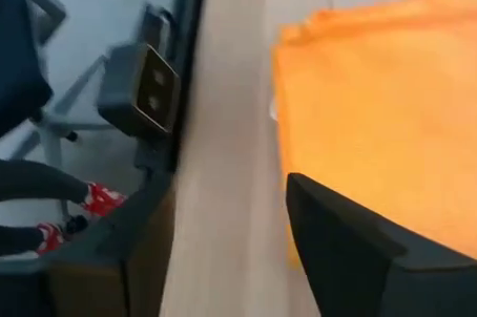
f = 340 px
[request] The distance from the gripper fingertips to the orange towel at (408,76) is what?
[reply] About 133 millimetres.
